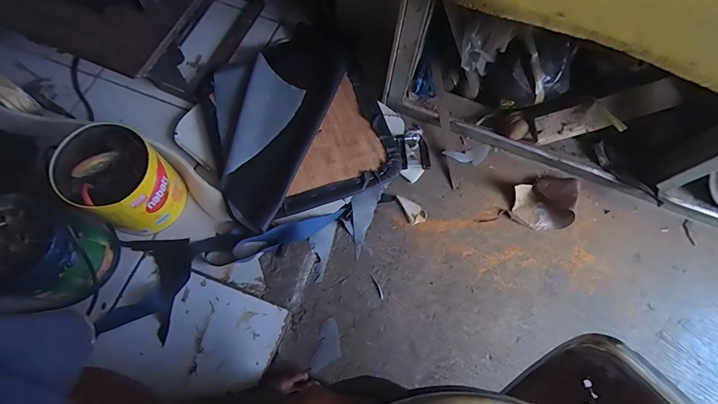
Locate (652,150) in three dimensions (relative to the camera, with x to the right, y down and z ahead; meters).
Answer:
(0.619, -0.109, 0.775)

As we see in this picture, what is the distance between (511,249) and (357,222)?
311mm

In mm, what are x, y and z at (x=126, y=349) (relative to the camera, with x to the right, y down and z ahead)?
(-384, 244, 601)

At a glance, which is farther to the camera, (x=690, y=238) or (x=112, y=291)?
(x=690, y=238)

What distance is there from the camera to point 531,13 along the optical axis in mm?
470

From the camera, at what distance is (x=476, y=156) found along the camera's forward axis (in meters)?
0.81

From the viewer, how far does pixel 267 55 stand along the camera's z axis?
2.469 feet

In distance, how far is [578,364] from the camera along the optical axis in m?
0.42

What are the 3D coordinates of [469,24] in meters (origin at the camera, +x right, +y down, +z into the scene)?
(0.212, -0.341, 0.703)

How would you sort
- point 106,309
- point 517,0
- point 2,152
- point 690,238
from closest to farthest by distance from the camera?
point 517,0 < point 106,309 < point 2,152 < point 690,238

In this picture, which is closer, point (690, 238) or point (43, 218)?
point (43, 218)

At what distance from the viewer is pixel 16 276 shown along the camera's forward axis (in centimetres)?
50.6

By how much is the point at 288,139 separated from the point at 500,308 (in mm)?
521

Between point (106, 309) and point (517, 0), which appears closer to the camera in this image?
point (517, 0)

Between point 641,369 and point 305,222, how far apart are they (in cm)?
51.1

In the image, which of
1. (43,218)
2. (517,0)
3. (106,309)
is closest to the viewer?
(517,0)

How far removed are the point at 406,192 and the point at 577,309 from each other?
39.6 cm

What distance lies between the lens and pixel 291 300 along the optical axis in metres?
0.66

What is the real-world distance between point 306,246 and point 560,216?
1.684ft

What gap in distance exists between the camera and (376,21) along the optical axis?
2.648ft

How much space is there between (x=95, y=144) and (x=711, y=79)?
86.7cm

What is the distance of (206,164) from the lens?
71.0 centimetres

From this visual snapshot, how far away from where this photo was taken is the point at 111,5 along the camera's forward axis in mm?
528
